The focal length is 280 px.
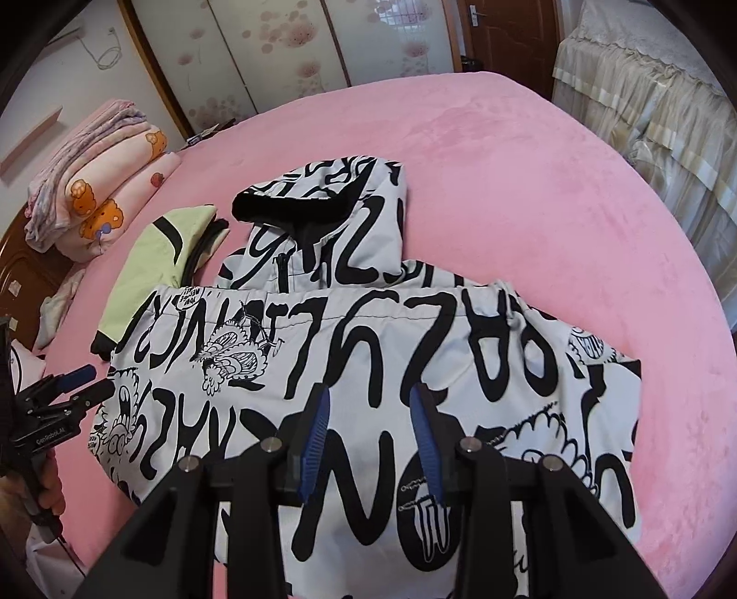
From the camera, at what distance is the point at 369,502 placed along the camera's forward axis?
171mm

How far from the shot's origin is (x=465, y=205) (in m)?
0.330

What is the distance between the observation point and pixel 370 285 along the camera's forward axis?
0.278 metres

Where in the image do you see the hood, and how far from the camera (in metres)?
(322, 202), 0.328 metres

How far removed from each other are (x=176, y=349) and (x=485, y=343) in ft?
1.128

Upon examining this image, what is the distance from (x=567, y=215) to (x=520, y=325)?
0.198 m

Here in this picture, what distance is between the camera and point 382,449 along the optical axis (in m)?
0.192

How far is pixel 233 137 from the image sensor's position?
0.913m

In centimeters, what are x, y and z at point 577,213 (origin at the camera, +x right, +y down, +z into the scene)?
(27.5, -13.7, 28.1)

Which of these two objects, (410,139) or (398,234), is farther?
(410,139)

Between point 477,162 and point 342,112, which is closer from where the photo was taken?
point 477,162

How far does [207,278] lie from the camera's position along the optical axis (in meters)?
0.389

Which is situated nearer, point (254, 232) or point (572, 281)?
point (572, 281)

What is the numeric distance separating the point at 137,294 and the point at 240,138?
2.658 ft

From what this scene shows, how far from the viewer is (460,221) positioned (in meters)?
0.315

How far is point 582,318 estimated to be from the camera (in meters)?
0.216

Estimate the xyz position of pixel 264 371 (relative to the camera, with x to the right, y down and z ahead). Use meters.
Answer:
(-0.099, 0.050, 0.247)

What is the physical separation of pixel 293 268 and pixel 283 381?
0.126 meters
